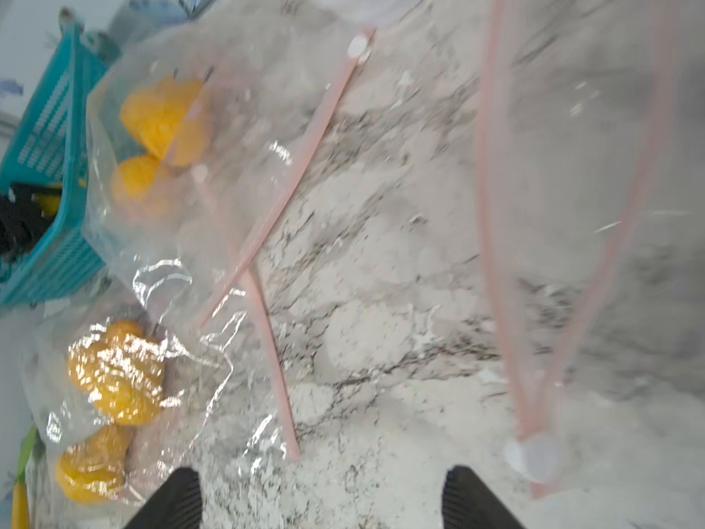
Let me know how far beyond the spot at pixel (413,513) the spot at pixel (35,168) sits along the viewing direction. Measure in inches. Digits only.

14.7

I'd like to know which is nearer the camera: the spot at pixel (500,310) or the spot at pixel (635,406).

spot at pixel (635,406)

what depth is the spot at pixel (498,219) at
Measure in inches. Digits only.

8.5

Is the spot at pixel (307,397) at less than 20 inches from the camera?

Yes.

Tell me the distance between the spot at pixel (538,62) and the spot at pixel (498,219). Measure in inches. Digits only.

3.1

